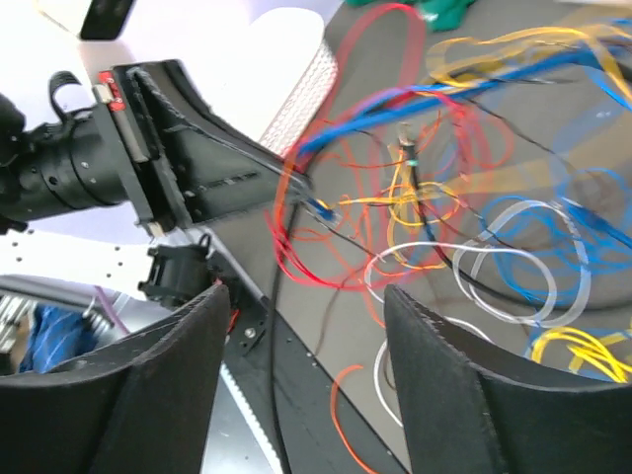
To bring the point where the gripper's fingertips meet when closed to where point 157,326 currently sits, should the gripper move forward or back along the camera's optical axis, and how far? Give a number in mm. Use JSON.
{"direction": "back", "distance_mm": 49}

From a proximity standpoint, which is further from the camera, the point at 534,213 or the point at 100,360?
the point at 534,213

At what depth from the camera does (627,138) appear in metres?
0.36

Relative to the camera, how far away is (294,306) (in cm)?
53.6

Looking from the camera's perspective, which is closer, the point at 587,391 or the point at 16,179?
the point at 587,391

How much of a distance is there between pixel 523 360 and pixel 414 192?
418 mm

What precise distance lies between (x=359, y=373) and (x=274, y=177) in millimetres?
290

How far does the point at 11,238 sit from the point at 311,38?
1.695 feet

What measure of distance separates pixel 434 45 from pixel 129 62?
0.45 metres

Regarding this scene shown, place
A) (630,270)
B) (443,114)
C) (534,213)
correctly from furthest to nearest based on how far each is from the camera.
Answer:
(443,114) > (534,213) > (630,270)

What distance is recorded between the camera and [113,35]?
0.730 ft

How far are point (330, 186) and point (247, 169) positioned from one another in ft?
1.12

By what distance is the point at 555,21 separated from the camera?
1.463 feet

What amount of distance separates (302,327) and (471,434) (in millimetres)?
457

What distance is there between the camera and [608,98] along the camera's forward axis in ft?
1.26

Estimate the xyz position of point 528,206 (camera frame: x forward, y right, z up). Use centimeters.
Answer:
(39.2, 21.7, 3.4)

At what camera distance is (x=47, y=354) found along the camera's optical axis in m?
0.79

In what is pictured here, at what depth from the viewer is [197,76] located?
0.72 meters

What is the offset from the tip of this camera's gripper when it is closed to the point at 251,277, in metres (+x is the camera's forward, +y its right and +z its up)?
(0.459, -0.098, -0.039)

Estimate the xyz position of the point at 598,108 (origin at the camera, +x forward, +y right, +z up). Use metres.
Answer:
(0.385, 0.285, 0.133)

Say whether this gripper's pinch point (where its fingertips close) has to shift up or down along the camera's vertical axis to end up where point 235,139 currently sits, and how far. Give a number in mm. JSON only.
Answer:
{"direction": "up", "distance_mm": 82}

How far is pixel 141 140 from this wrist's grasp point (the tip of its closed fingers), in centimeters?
13.6

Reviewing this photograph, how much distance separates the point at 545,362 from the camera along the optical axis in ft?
1.12

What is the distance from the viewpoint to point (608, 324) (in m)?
0.32

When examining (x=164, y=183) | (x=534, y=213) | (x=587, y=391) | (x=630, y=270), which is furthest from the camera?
(x=534, y=213)

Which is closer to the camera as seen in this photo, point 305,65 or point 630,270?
point 630,270

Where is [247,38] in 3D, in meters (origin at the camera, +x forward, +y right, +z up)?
(0.718, -0.128, 0.378)
